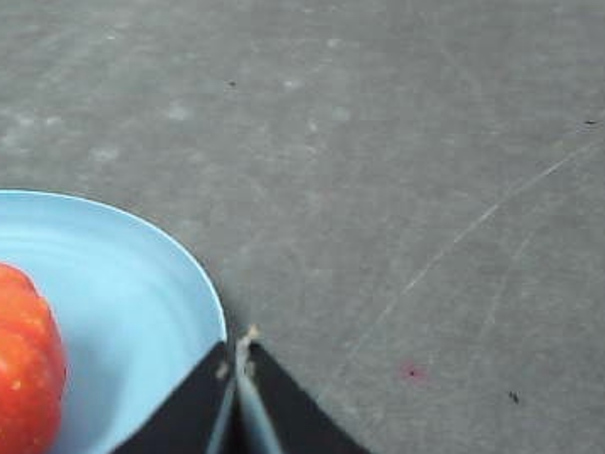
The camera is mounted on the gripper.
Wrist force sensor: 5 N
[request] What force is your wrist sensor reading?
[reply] My wrist force sensor reads 5 N.
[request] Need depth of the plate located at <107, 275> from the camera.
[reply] Roughly 325mm from the viewpoint.
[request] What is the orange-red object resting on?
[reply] A light blue plate.
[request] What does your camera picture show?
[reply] It shows part of a light blue plate holding a glossy orange-red object on a worn grey surface, with my gripper tips at the bottom.
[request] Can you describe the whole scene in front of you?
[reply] A light blue plate sits at the left on a scuffed grey surface, with a shiny orange-red, pumpkin-like object on it, partly out of view. The dark tips of my gripper show at the bottom of the view. The rest of the surface is bare apart from scratches, pale smudges, a small pinkish-red spot and a few dark specks.
